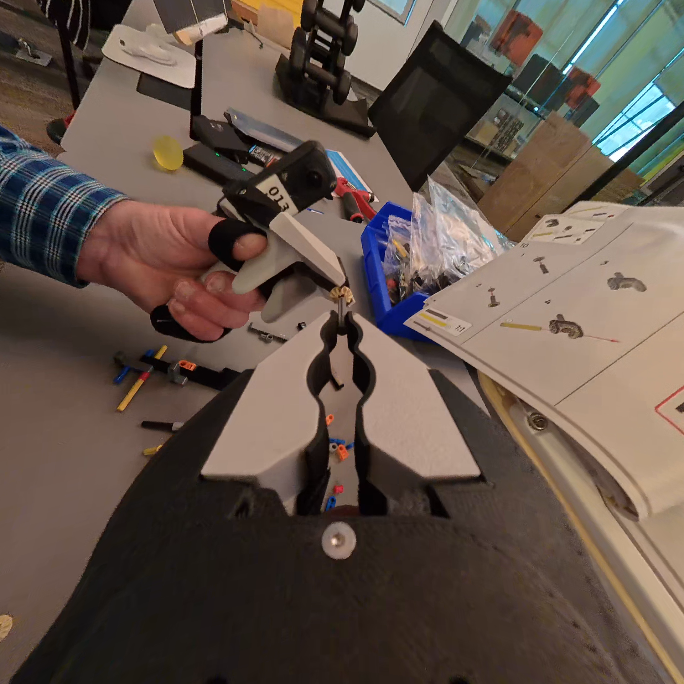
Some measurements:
Query: How far off is the spot at pixel [135, 508] from the spot at pixel [424, 358]? (in inches) Just the number.
Result: 17
Query: Give me the range from the camera to the spot at pixel [115, 233]. (in inches) Just the number.
Result: 8
Query: From where this photo was taken, how far away is the spot at pixel [643, 271]? (in inches) Just the number.
Result: 8
Query: Is the spot at pixel [462, 157] located more distant from the camera compared to the spot at pixel [391, 105]? Answer yes or no.
Result: Yes.
Query: How far does the camera sit from the spot at pixel [135, 508]? (in inches) Just the number.
Result: 2
Query: the spot at pixel [424, 358] vs the spot at pixel [647, 176], which is further away
Result: spot at pixel [647, 176]
Query: How far do you reckon the spot at pixel [647, 176] is from the spot at pixel [391, 105]? (in inches) Just the number.
Result: 187
